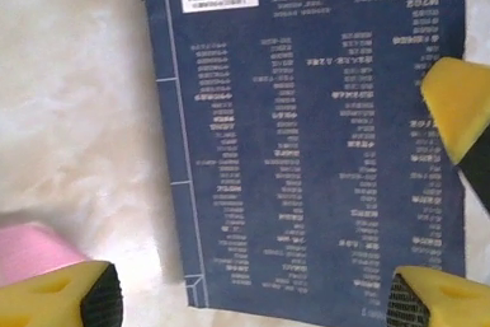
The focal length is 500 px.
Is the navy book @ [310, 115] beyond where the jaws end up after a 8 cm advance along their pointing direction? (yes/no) Yes.
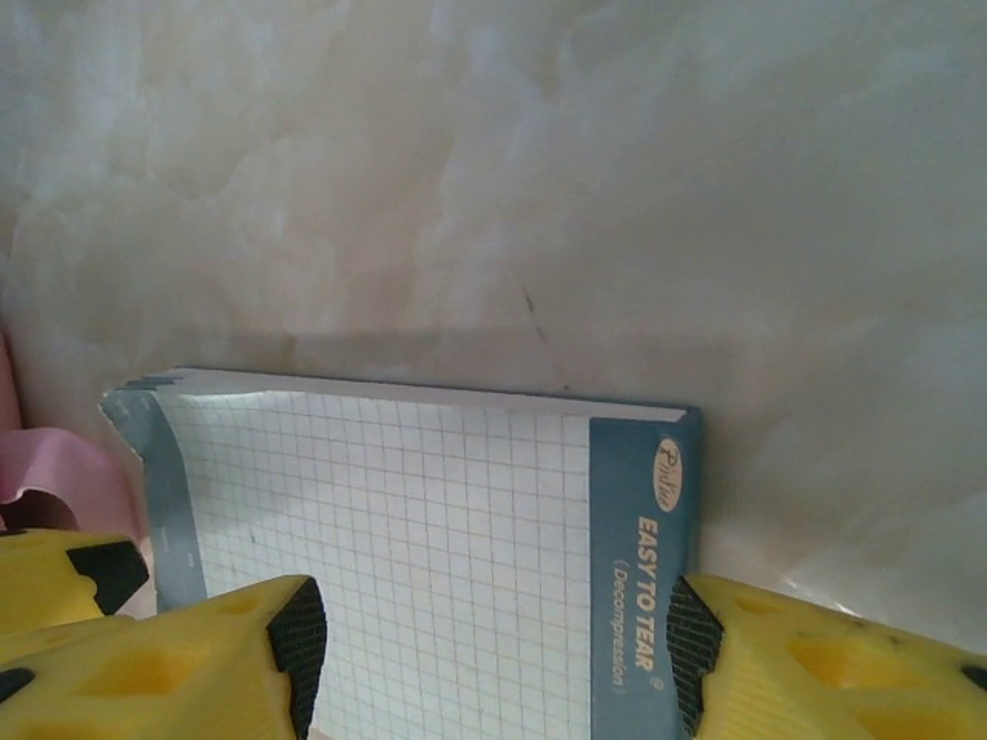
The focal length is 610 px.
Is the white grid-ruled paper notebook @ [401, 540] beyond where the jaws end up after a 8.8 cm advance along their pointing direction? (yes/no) No.
